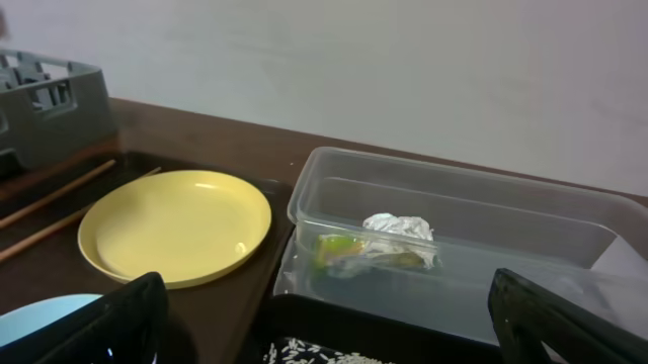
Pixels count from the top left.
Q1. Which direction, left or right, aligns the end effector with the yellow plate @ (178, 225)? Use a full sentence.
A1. Compared with the jaws, the yellow plate @ (178, 225) is off to the left.

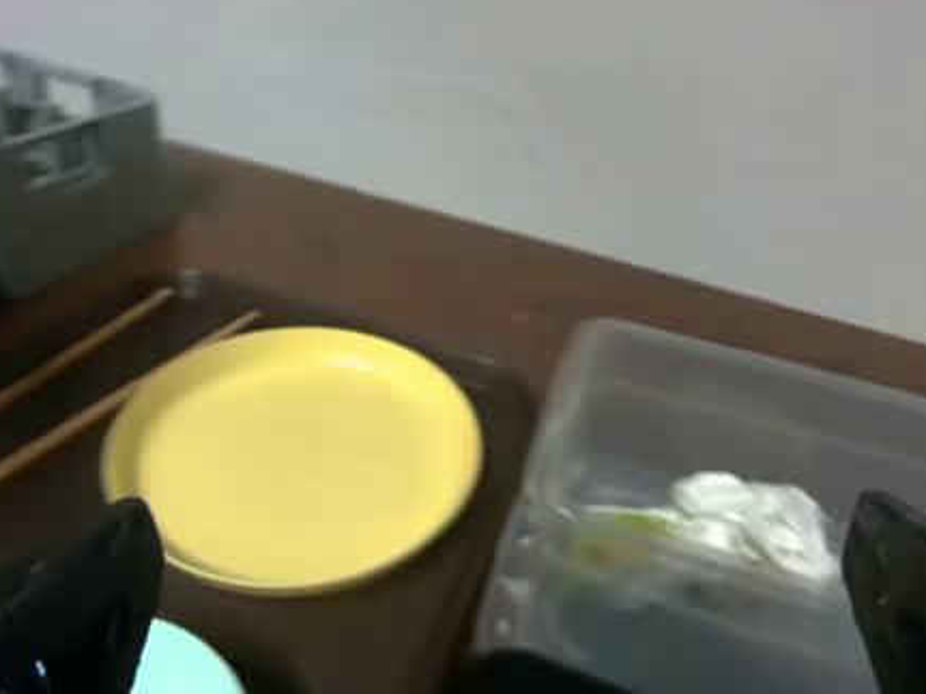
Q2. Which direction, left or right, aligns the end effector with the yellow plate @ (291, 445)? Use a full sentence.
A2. Compared with the jaws, the yellow plate @ (291, 445) is off to the left.

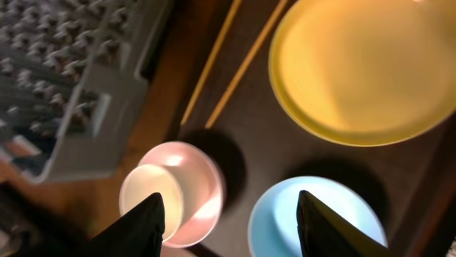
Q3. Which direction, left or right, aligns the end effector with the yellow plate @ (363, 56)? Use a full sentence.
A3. Compared with the jaws, the yellow plate @ (363, 56) is off to the right.

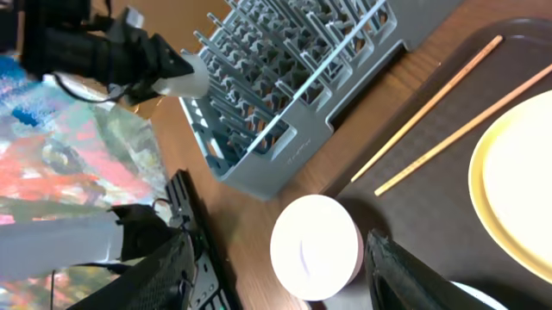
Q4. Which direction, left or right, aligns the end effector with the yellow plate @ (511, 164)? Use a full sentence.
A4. Compared with the jaws, the yellow plate @ (511, 164) is off to the right.

